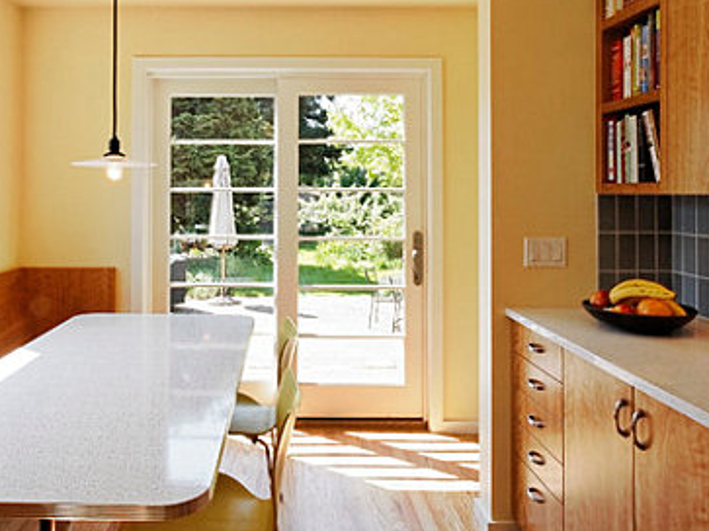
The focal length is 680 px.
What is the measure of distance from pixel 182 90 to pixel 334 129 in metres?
0.89

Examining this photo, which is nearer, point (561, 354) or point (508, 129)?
point (561, 354)

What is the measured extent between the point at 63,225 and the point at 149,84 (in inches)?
36.0

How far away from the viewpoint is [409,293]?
3.89 metres

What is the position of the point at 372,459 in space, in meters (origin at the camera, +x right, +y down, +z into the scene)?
(0.08, 0.97, 3.45)

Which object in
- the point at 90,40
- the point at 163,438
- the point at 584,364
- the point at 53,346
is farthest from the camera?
the point at 90,40

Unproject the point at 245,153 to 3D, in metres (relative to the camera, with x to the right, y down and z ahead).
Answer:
(-0.63, -0.64, 3.81)

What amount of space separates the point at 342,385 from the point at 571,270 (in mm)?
1676

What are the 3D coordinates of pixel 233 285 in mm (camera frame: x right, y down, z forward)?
(-698, 115, 3844)

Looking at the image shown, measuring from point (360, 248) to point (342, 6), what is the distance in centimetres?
134

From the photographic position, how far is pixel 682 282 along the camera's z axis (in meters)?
2.69

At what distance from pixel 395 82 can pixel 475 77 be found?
1.45ft

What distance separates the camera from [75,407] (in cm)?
171

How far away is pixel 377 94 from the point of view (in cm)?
382

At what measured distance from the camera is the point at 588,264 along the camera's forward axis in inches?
107

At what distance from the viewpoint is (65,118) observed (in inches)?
142

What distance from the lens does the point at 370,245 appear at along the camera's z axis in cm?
387

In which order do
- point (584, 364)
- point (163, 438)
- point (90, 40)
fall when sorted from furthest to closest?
point (90, 40) > point (584, 364) > point (163, 438)

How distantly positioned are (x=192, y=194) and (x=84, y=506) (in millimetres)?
2798

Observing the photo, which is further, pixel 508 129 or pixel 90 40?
pixel 90 40

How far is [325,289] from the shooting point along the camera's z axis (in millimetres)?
3870

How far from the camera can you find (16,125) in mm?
3539
